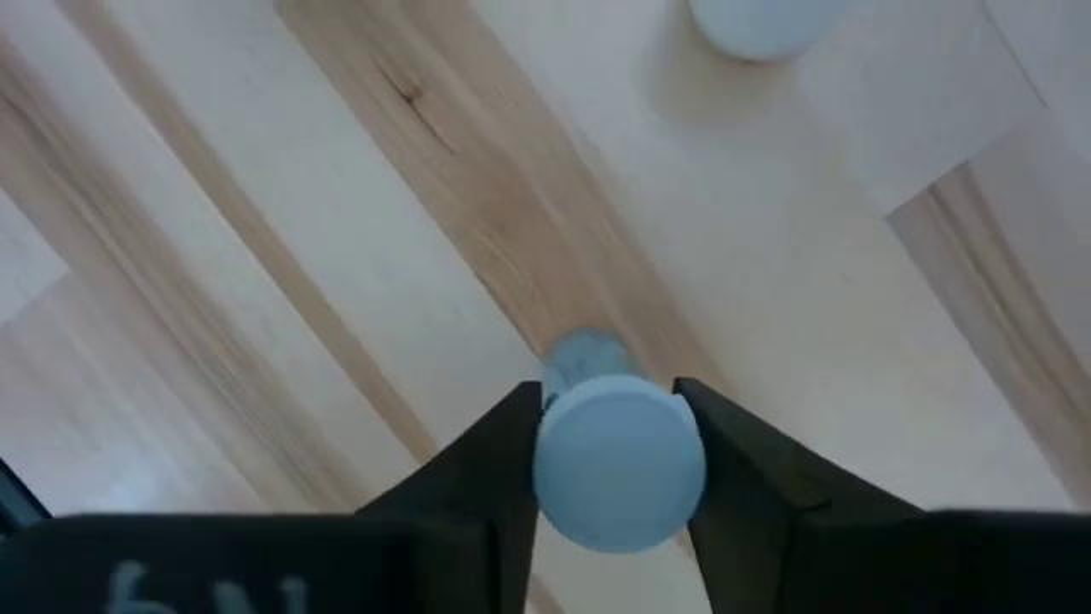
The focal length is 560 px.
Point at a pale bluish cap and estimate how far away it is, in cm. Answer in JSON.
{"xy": [617, 464], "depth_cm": 8.2}
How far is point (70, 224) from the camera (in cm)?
14.6
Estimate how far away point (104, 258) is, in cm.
14.7
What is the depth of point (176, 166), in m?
0.142
